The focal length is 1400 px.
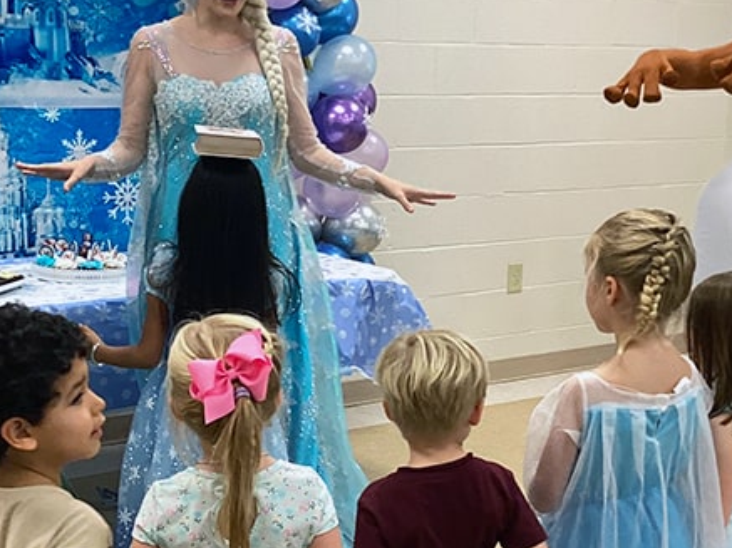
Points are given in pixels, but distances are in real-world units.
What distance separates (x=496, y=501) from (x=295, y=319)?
1.31 m

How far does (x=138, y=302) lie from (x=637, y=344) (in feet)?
4.17

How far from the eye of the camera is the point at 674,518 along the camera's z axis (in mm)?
2190

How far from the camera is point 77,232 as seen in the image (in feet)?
14.1

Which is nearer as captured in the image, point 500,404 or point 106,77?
point 106,77

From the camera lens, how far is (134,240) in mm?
3050

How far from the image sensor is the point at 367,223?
14.3 feet

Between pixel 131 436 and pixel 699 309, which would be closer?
pixel 699 309

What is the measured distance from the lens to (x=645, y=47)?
6169 mm

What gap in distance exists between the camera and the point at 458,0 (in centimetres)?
540

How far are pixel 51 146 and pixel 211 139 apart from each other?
159cm

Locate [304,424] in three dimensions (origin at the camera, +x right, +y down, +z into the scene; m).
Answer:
(-0.14, 0.34, 3.15)

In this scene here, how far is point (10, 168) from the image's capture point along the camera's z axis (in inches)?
162

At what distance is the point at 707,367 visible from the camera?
2.31m

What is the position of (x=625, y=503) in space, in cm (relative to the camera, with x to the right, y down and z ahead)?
(39, 35, 215)

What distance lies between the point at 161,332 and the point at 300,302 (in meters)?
0.33

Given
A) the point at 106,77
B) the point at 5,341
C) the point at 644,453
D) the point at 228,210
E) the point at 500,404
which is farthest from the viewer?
the point at 500,404

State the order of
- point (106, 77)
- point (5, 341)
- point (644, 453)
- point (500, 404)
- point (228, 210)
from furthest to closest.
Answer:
1. point (500, 404)
2. point (106, 77)
3. point (228, 210)
4. point (644, 453)
5. point (5, 341)

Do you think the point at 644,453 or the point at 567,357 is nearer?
the point at 644,453

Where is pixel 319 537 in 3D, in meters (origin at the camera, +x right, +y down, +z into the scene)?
(-0.06, 0.31, 1.66)

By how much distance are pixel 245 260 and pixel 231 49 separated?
459 mm

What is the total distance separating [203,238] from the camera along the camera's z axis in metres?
2.82

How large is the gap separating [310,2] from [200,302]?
5.40ft
